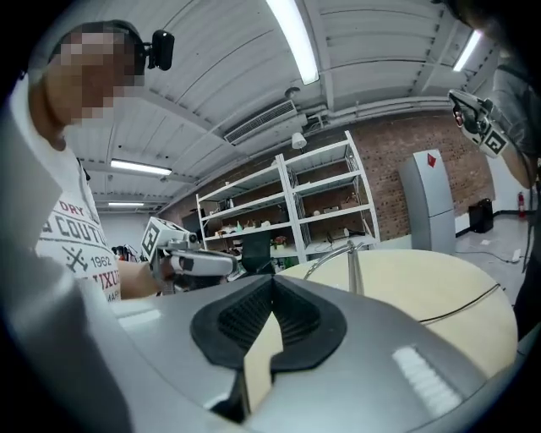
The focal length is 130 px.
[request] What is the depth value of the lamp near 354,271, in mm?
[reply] Depth: 221 mm.
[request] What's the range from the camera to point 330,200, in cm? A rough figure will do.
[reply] Roughly 201 cm.
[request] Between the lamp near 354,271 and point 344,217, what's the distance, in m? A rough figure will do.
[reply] About 1.98 m.
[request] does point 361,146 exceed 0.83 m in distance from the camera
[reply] Yes.
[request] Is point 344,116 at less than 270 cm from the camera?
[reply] Yes.
